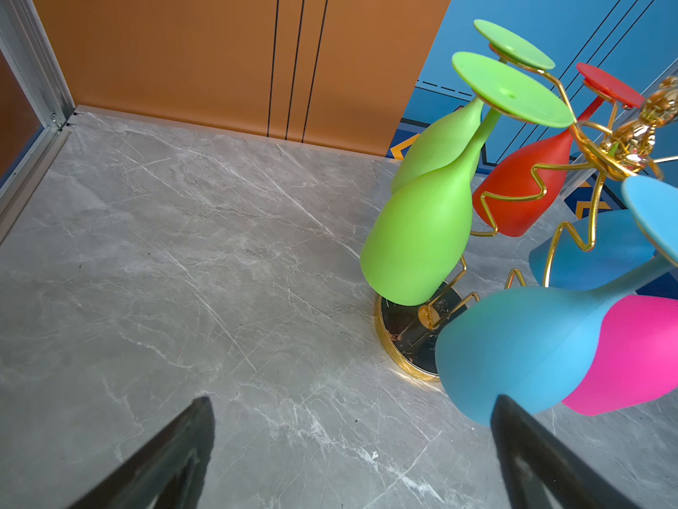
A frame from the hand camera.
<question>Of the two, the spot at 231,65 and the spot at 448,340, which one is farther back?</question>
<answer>the spot at 231,65</answer>
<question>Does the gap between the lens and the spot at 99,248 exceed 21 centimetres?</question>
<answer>yes</answer>
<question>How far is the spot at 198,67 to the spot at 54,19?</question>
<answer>18.5 centimetres</answer>
